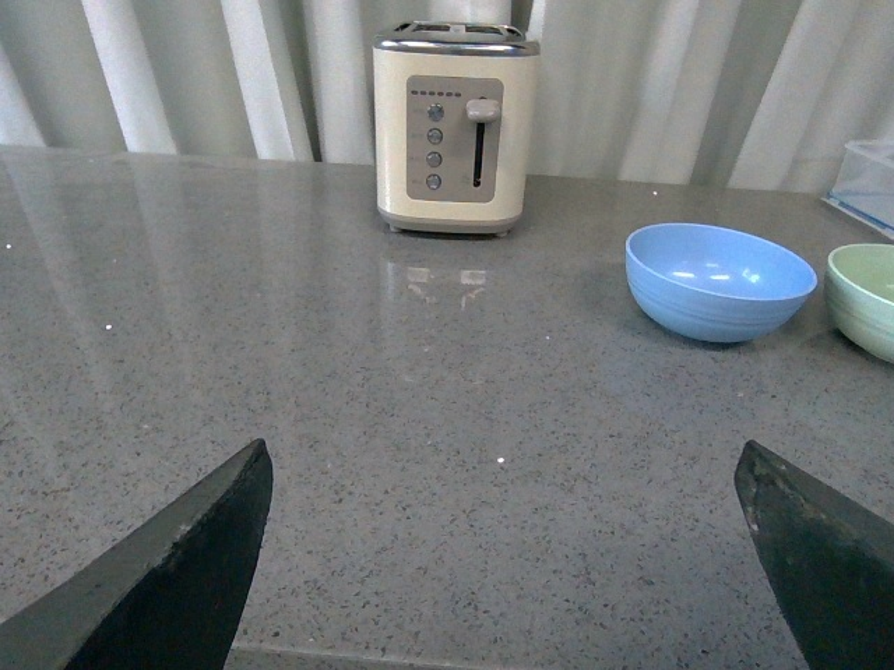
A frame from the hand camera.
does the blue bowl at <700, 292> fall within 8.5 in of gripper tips No
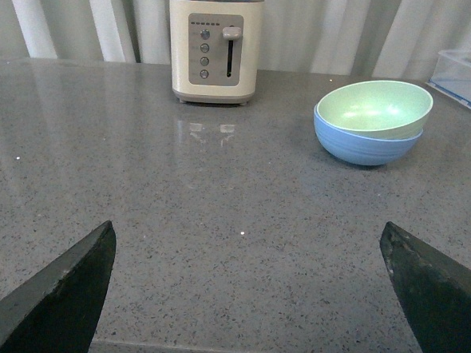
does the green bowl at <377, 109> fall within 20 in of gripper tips Yes
